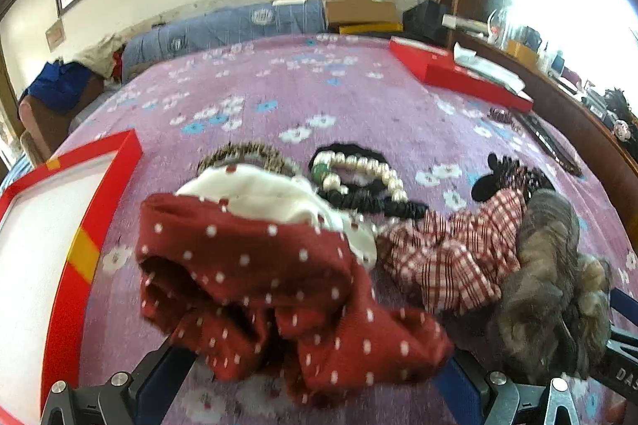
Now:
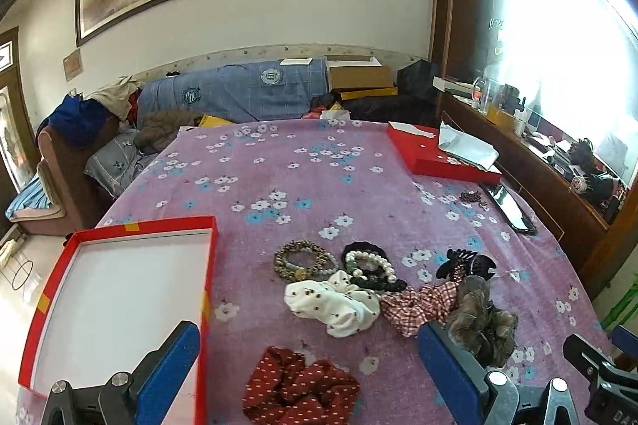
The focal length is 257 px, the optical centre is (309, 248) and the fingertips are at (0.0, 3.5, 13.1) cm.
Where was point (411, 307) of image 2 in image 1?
[440, 246]
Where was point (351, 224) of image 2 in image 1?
[332, 124]
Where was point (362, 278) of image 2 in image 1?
[339, 190]
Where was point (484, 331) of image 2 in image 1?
[565, 315]
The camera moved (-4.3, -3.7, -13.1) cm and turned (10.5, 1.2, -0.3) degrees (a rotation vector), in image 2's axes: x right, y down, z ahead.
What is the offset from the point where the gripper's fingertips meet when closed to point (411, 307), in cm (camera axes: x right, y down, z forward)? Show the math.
Match in image 1: (440, 246)
Lens distortion: too large to triangulate
Estimated depth: about 24.0 cm
Right of the camera: about 10.3 cm
Down from the camera: about 5.9 cm
From the fingertips = (right, down, depth) - fingertips = (10.3, 5.9, 24.0) - (0.0, 3.5, 13.1) = (10.3, 2.4, 10.9) cm
Would closing now pinch that exact spot? no
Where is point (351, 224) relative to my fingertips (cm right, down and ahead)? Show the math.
Match in image 1: (332, 124)
Lens distortion: too large to triangulate
Estimated depth: about 36.2 cm
Right of the camera = (x - centre x) * depth / focal length = (351 - 309) * 36.2 / 257 = 5.9 cm
Down from the camera = (y - centre y) * depth / focal length = (224 - 248) * 36.2 / 257 = -3.4 cm
From the fingertips = (right, down, depth) - fingertips = (5.9, -3.4, 36.2) - (0.0, 3.5, 13.1) = (5.9, -6.9, 23.1) cm
Would closing now pinch that exact spot? no
